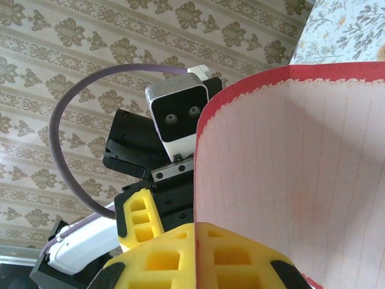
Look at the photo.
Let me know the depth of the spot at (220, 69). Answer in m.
~0.682 metres
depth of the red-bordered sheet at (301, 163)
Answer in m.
~0.167 metres
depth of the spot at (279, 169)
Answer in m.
~0.171 metres
